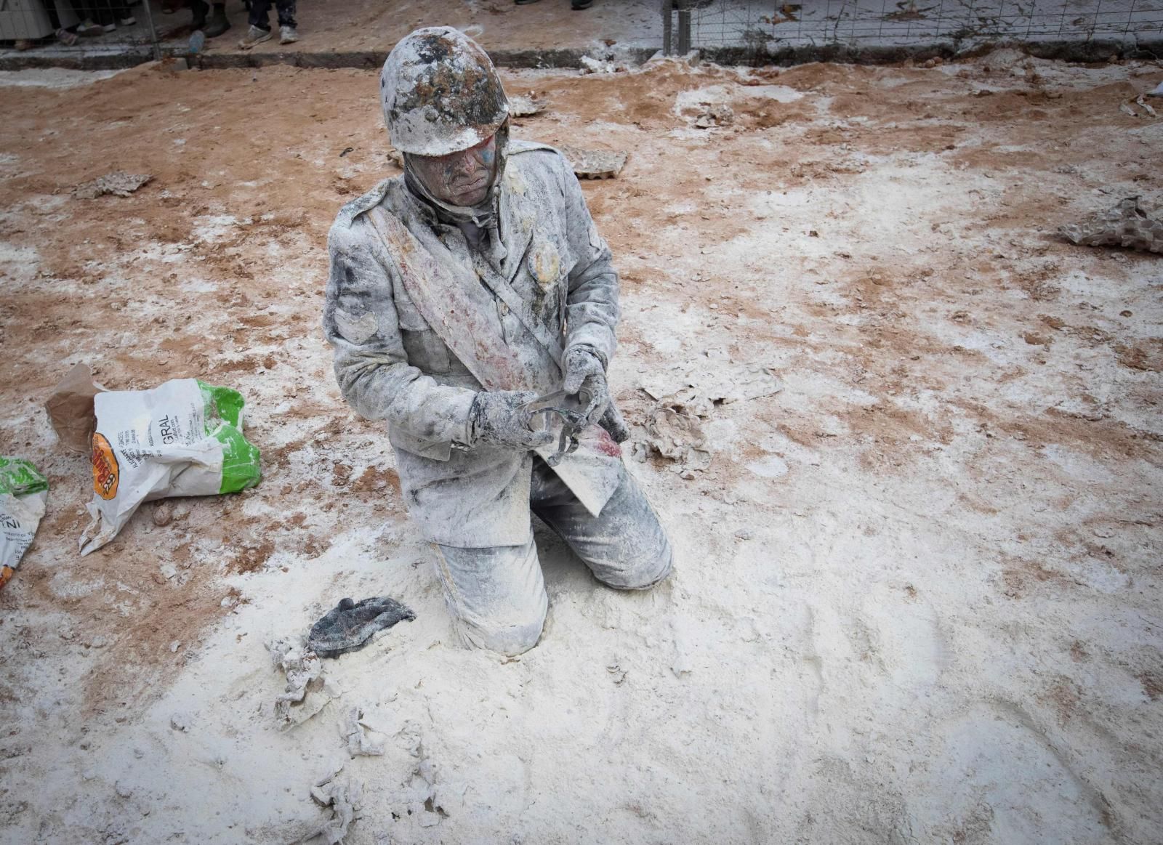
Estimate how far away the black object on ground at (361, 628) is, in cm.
294.3
